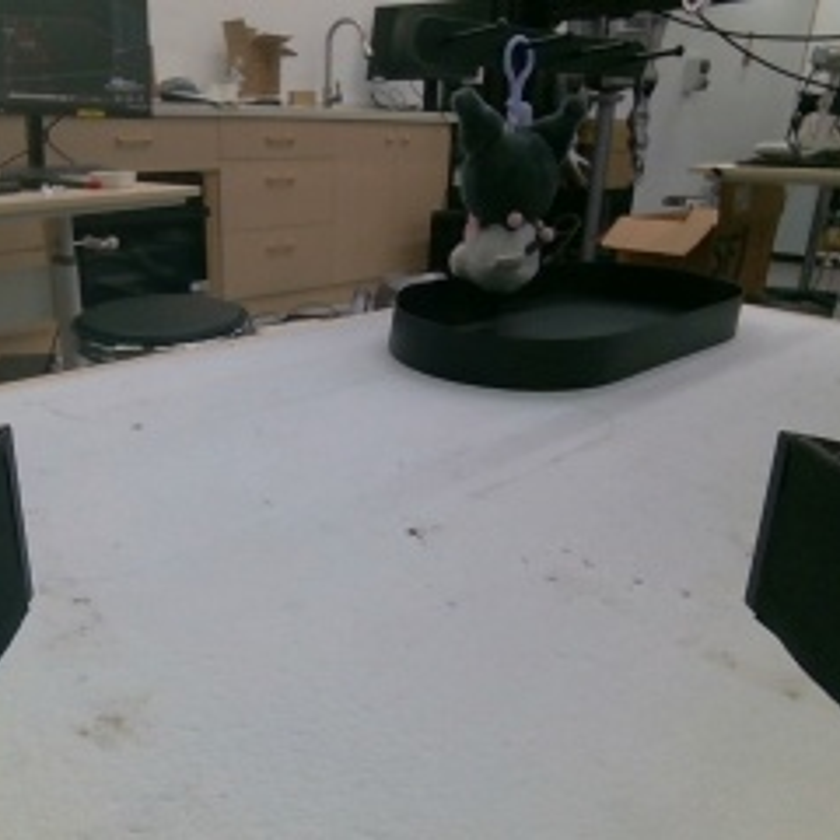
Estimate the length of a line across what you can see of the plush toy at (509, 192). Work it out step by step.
True span ≈ 11.7 cm
Opposite edges: (500, 292), (516, 125)
Span in the image = √((516 − 500)² + (292 − 125)²) = 168 px
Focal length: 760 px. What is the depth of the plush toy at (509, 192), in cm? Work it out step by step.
Distance = focal length × true span / span in the image = 760 × 11.7 / 168 = 52.9 cm
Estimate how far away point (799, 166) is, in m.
1.980
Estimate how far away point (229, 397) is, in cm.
40.6
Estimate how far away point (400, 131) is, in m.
3.214
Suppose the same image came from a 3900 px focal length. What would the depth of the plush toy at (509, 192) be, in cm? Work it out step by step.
Distance = focal length × true span / span in the image = 3900 × 11.7 / 168 = 271.6 cm
